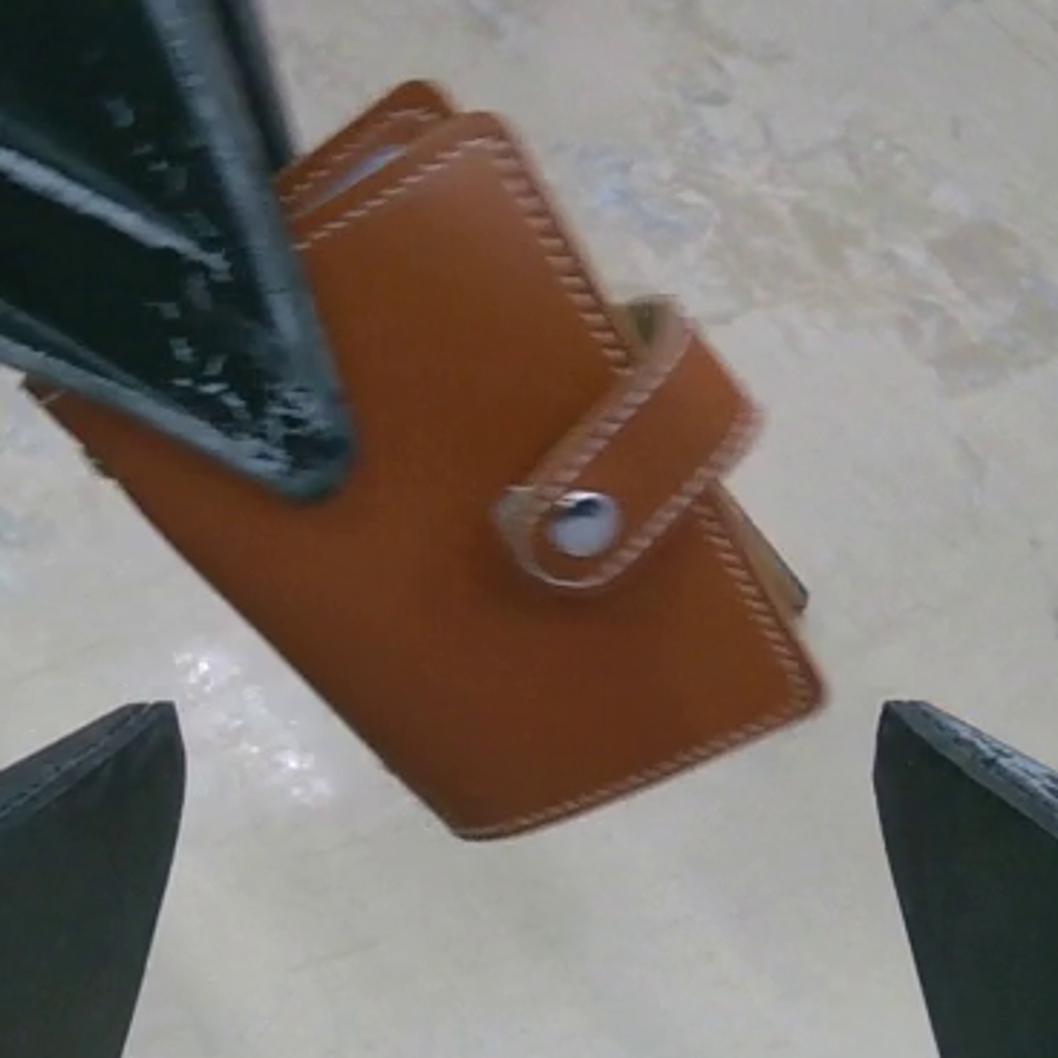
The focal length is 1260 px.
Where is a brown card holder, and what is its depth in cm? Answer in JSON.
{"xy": [526, 601], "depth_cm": 18.6}
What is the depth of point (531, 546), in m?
0.173
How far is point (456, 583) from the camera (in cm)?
18.5
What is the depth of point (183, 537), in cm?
18.5
